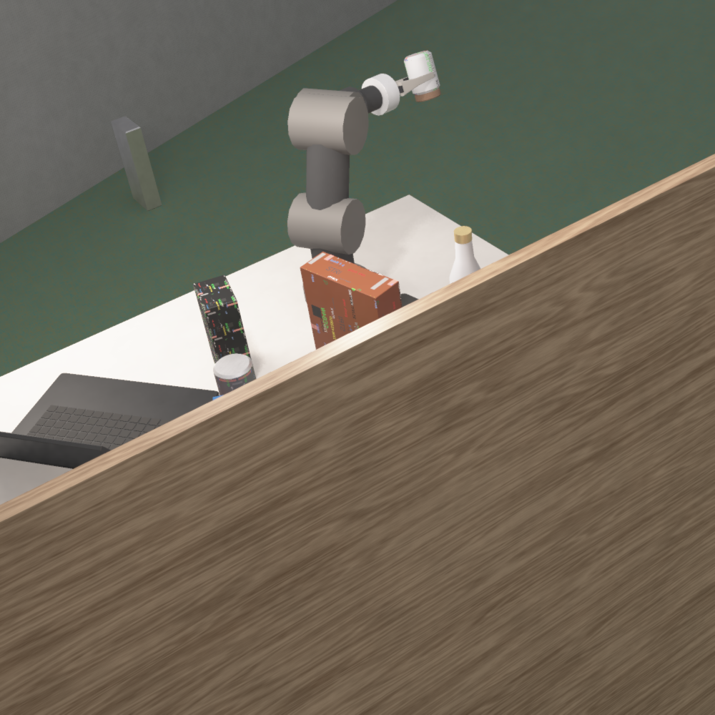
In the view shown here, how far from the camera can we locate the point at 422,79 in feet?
7.415

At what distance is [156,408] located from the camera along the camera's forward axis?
1.899 m

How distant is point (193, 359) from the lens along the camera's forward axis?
2.022m

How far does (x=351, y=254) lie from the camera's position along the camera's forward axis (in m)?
2.060

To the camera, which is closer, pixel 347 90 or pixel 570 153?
pixel 347 90

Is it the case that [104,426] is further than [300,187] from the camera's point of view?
No

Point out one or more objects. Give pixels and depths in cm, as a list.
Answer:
- jar (420, 68): 227.6 cm

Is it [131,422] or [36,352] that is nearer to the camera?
[131,422]

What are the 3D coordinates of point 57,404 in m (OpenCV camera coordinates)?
(-0.541, 0.085, 1.947)

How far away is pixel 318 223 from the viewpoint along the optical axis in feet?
6.503

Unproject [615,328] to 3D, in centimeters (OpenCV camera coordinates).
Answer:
(29.0, -3.3, 121.2)

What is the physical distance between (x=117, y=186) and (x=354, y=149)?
2867mm

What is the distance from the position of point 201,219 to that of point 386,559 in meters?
3.274

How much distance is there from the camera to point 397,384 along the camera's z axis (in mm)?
1060

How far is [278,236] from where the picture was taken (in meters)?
4.106

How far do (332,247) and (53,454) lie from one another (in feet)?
2.078

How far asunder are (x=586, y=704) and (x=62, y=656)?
2.954 feet

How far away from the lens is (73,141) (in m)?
4.498
